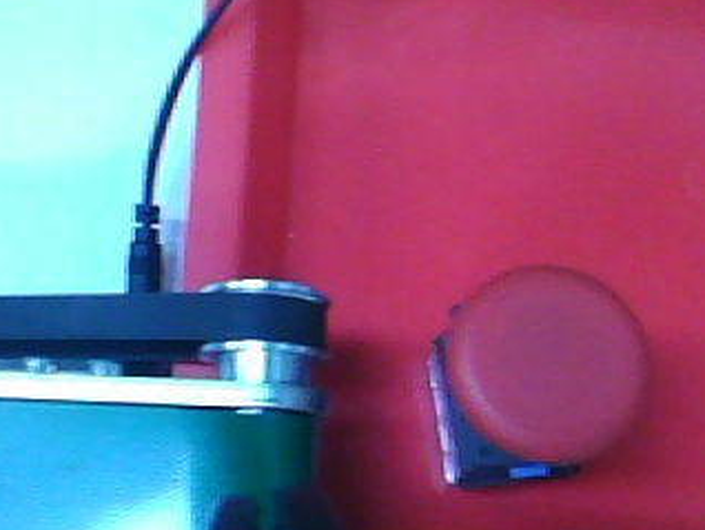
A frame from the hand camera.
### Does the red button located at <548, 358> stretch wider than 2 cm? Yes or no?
yes

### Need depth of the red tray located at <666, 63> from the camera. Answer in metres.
0.299 m

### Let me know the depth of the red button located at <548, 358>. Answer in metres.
0.205 m

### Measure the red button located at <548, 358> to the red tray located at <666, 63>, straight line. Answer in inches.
5.2 in

